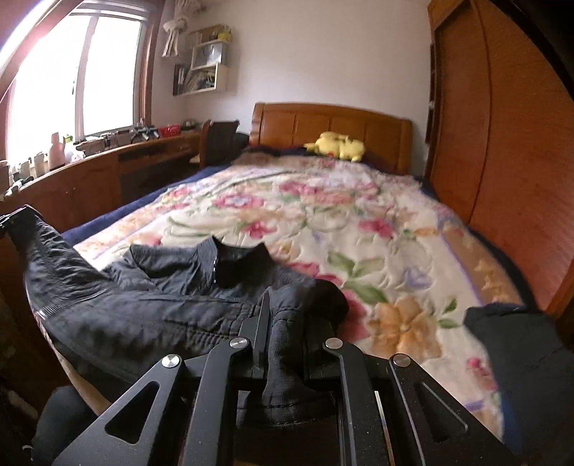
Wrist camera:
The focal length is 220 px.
> does the headboard located at (330, 125) sit further than 320 centimeters away from the lens
nope
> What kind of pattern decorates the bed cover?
It has a pattern of large flowers and leaves on a pale background.
> please estimate depth for the surface at (329, 59)
~154 centimeters
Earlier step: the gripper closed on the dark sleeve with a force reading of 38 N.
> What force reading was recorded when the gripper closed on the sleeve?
The recorded force was 38 N.
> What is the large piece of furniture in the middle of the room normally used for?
It is normally used for sleeping on.
> How far away does the surface at (287, 53) sit from the point where this was shot?
~159 centimeters
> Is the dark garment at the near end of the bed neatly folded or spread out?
Spread out
